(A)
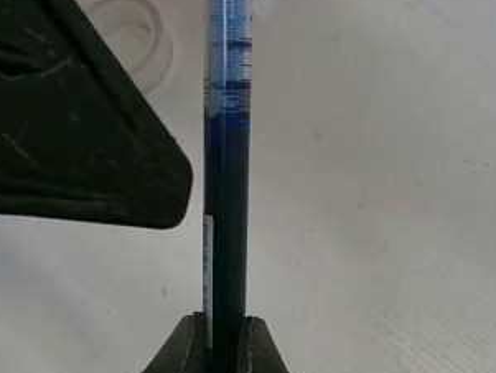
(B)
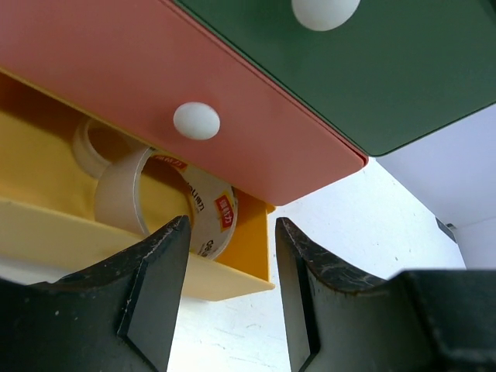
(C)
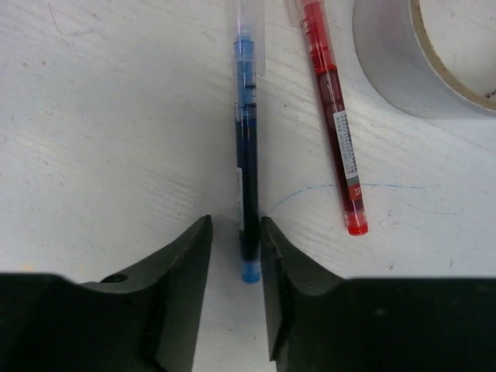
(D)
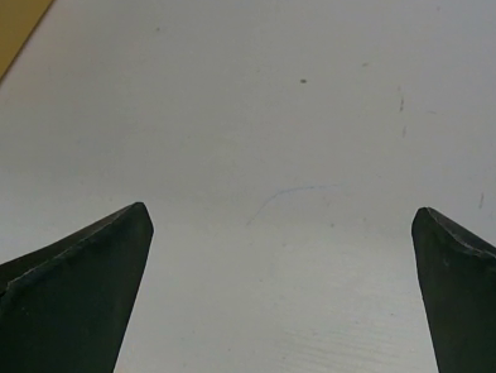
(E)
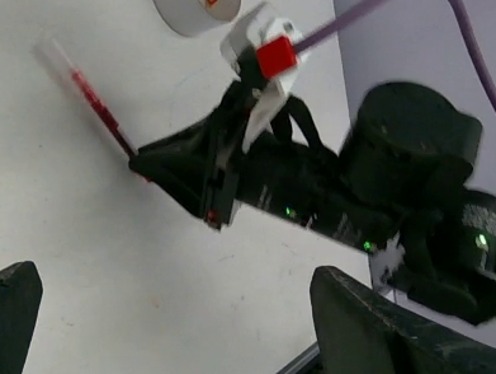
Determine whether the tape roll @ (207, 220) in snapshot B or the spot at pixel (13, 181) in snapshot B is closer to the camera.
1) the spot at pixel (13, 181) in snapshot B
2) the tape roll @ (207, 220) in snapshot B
1
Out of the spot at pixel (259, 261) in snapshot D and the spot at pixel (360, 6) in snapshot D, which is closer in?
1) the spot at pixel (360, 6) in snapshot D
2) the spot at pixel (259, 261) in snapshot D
2
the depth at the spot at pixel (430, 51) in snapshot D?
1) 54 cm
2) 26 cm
1
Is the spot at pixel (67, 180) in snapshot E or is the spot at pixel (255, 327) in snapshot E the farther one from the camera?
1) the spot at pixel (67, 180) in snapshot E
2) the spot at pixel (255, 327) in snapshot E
2
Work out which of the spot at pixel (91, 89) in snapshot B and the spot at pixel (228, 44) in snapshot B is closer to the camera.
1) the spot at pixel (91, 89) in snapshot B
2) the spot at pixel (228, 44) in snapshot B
2
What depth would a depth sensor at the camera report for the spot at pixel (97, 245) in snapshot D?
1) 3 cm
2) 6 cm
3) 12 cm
3
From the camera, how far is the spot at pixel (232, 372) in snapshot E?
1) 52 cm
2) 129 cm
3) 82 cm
1
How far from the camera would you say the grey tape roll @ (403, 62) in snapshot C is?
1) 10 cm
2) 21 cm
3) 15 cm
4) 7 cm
1
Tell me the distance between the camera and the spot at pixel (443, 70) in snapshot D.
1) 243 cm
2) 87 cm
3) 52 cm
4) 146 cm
3
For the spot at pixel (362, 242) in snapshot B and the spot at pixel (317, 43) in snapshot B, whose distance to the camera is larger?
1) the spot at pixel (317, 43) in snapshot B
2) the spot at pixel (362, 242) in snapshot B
2
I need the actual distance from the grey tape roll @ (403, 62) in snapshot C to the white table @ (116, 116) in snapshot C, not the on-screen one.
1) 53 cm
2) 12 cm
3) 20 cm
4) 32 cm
2
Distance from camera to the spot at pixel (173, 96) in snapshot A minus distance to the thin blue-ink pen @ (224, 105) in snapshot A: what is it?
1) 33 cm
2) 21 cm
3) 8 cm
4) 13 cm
2
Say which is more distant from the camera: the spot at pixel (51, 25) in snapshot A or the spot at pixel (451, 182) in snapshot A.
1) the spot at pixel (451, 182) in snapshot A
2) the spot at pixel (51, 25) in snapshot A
1
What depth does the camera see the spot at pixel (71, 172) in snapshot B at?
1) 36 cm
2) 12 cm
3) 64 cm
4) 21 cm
4
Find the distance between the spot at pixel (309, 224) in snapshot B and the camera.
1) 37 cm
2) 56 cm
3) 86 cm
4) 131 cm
1
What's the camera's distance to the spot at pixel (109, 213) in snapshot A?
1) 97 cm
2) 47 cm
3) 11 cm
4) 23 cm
3
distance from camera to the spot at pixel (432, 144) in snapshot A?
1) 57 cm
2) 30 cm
2
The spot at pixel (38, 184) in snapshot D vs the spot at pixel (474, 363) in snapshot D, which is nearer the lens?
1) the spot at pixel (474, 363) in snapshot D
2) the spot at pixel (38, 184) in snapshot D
1
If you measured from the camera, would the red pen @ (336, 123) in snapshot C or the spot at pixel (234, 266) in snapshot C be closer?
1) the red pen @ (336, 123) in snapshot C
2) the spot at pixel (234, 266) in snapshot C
1
